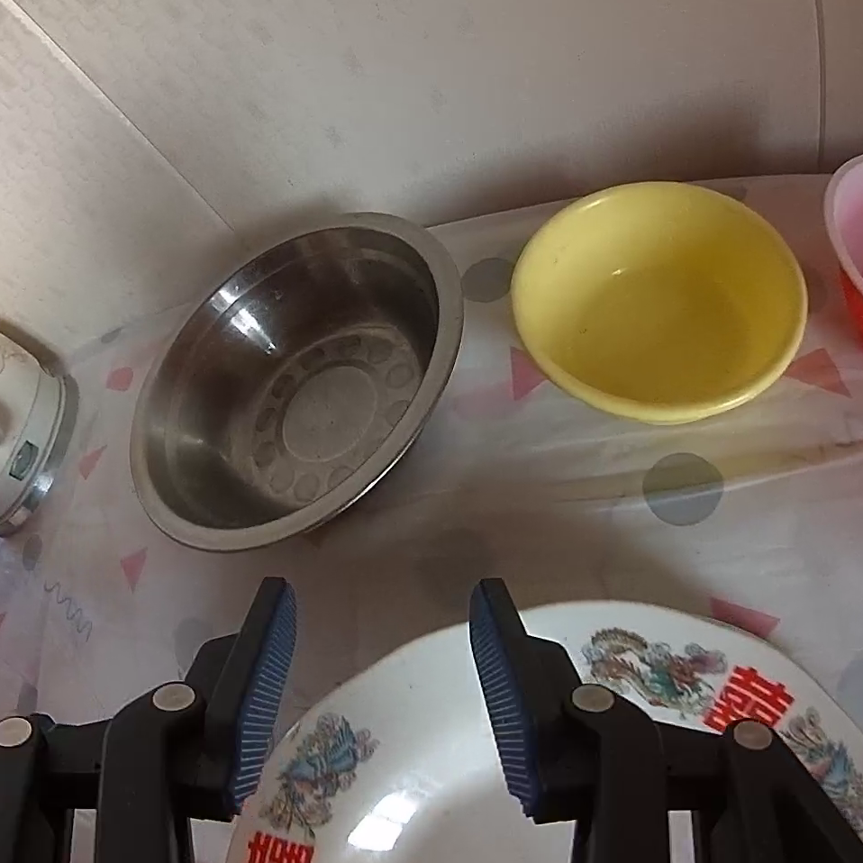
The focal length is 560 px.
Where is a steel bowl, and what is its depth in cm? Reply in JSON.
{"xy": [295, 384], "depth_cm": 29.9}
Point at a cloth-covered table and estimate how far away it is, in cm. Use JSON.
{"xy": [800, 537], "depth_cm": 15.2}
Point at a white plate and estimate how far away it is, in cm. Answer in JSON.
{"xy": [467, 834], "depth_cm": 14.3}
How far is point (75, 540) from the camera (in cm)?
33.2
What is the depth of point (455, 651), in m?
0.149
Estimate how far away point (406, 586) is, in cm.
21.7
